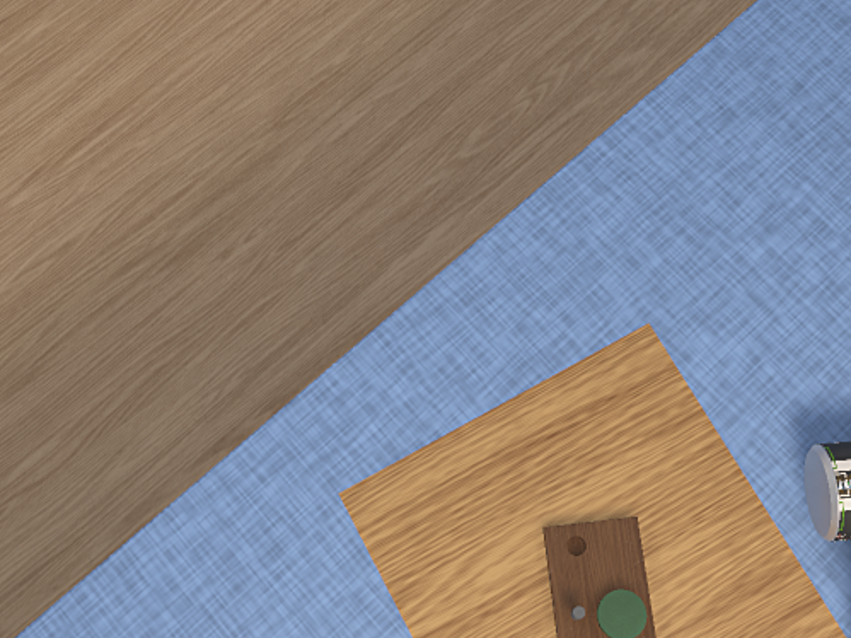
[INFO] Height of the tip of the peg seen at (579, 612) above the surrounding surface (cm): 2.4 centimetres
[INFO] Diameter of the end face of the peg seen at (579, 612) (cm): 0.9 centimetres
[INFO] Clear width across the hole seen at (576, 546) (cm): 1.5 centimetres
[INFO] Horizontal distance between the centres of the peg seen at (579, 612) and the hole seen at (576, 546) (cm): 5.1 centimetres
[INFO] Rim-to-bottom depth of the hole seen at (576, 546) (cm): 0.6 centimetres
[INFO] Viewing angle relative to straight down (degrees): 16 deg
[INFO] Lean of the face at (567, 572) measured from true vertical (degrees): 90 deg
